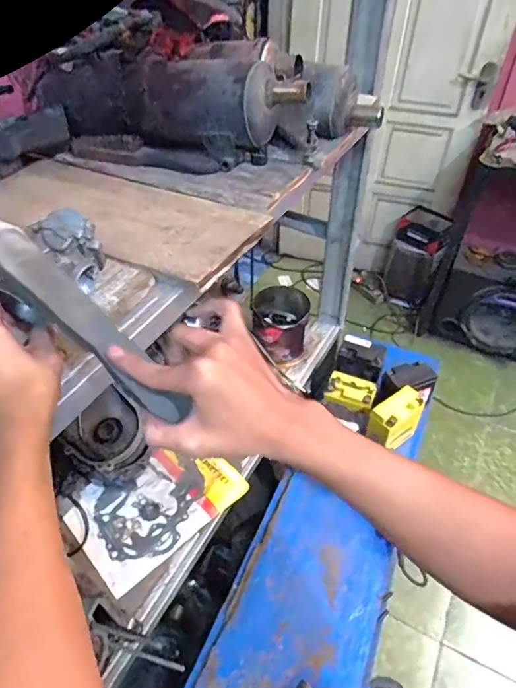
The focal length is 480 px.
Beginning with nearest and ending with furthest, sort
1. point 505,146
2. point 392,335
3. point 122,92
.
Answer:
point 122,92 → point 505,146 → point 392,335

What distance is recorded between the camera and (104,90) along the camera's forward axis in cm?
72.3

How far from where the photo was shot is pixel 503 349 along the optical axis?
73.38 inches

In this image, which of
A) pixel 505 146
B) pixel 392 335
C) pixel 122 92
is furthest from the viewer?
pixel 392 335

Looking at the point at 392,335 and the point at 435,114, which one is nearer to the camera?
the point at 435,114

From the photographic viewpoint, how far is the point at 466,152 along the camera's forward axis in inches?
72.44

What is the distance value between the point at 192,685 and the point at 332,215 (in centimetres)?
102.1

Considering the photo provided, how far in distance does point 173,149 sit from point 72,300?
436 millimetres

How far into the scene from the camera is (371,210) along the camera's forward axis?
6.827 ft

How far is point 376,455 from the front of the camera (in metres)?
0.360

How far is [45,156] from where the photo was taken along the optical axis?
78.3cm

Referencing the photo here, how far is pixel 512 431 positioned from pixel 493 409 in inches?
3.99

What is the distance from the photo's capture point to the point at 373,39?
2.984ft

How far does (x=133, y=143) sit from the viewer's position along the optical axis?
2.413ft

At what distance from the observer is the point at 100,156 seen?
0.761 meters

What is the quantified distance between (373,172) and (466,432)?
108.4 cm

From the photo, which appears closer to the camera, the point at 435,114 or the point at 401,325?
the point at 435,114

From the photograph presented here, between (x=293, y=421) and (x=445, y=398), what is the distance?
1534mm

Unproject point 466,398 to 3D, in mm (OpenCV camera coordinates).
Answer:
(763, 200, 1747)

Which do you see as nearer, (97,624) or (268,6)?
(97,624)

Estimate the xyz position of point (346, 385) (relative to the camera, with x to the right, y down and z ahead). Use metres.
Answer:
(0.206, 0.097, 1.116)

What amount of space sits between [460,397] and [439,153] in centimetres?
94.8

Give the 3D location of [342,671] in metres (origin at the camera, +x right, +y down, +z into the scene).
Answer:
(0.139, 0.536, 0.779)
